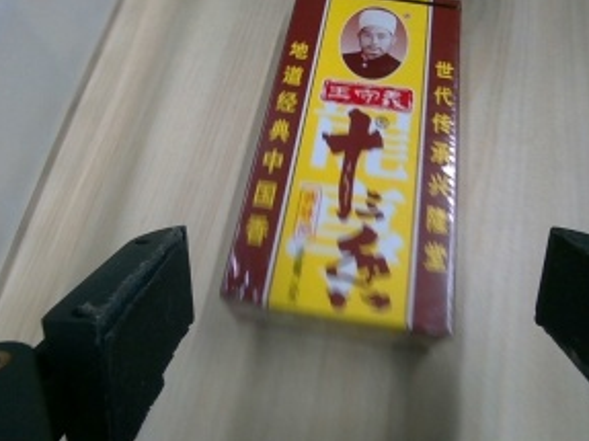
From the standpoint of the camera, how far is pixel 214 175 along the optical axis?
154 mm

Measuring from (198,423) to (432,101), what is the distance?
115 mm

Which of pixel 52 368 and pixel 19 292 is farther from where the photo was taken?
pixel 19 292

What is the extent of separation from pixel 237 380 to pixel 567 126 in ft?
0.483

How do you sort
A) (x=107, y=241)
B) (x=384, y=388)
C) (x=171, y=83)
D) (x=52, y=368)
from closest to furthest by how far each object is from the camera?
(x=52, y=368) < (x=384, y=388) < (x=107, y=241) < (x=171, y=83)

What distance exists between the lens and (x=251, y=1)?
0.625ft

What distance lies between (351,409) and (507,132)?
0.112m

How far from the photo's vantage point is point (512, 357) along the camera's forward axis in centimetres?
12.6

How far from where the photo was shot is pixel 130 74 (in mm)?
174

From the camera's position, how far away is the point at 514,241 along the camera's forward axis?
141mm

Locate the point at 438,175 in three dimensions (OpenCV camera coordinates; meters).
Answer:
(0.041, -0.013, 0.124)

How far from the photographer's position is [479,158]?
0.154m

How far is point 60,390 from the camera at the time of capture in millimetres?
65

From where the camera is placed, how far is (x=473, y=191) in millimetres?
149

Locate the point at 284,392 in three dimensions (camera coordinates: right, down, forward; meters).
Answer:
(-0.003, 0.048, 0.124)

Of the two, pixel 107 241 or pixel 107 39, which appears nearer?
pixel 107 241

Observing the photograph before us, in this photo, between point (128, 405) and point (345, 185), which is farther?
point (345, 185)

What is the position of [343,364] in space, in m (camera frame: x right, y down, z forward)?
(0.014, 0.041, 0.127)

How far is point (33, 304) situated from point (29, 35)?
0.077 m

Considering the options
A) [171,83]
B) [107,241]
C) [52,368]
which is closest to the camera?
[52,368]

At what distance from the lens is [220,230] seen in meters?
0.145

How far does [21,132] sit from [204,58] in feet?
0.231

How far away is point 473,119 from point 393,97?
0.044m
